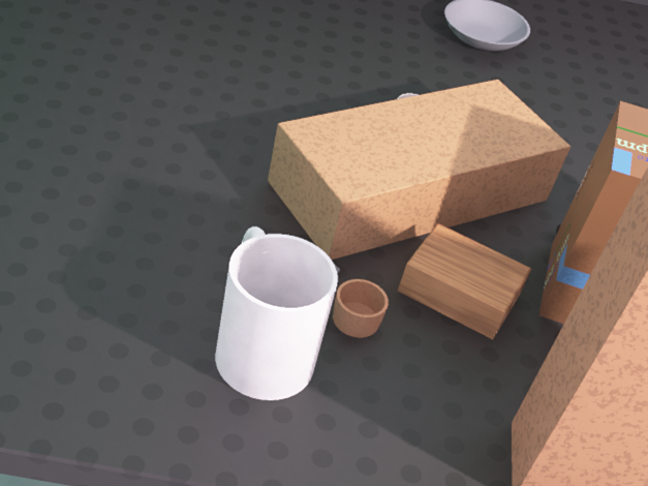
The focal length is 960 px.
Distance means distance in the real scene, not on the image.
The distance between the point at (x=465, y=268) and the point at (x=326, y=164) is 14.0 centimetres.
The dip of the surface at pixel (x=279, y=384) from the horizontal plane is 90 degrees.
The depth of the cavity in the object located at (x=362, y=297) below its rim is 2.2 centimetres.
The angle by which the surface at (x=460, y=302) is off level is 90 degrees.
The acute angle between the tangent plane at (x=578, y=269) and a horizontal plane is 90 degrees.
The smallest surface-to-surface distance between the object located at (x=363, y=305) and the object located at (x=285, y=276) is 3.1 centimetres.
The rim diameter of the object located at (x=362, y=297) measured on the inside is 3.5 centimetres.
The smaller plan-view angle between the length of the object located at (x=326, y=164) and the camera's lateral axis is 30 degrees.
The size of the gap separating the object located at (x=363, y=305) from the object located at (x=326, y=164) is 4.6 centimetres.
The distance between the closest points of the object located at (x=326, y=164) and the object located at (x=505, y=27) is 14.1 centimetres.
